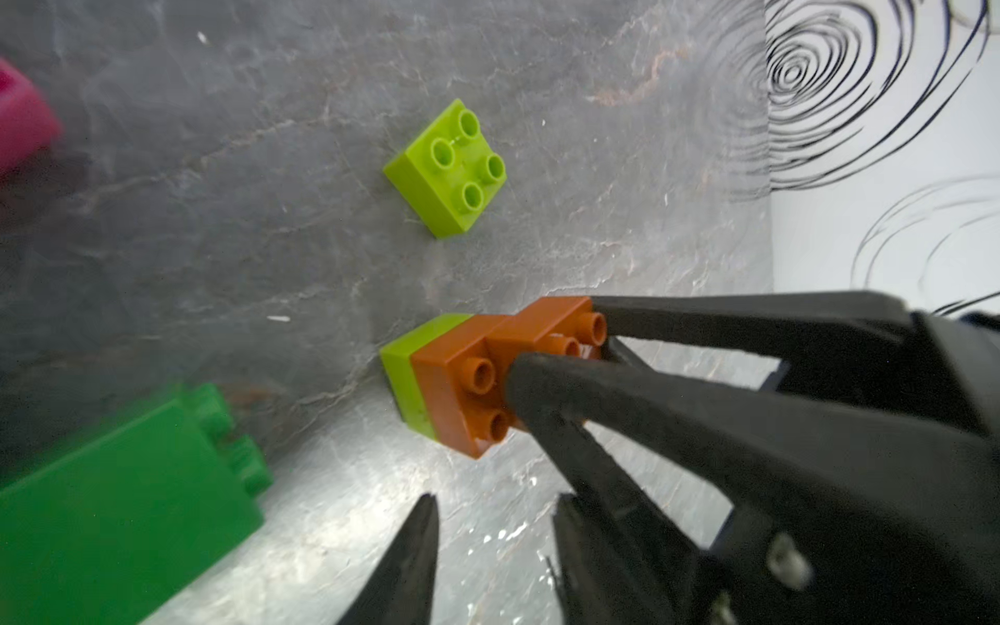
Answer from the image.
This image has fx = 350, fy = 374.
**how far till the fingertips are even with the oblong orange brick near <449, 379>**
1.8cm

**how much do we translate the arm in the plane at right angles to the fingers to target the lime brick near <402, 362>
1: right by 3.1cm, then up by 2.3cm
2: right by 3.1cm, then down by 2.3cm
3: left by 3.1cm, then up by 2.3cm
4: left by 3.1cm, then down by 2.3cm**
3

**What's the lateral misalignment of the oblong orange brick near <449, 379> relative to the jaws?**
left by 1.3cm

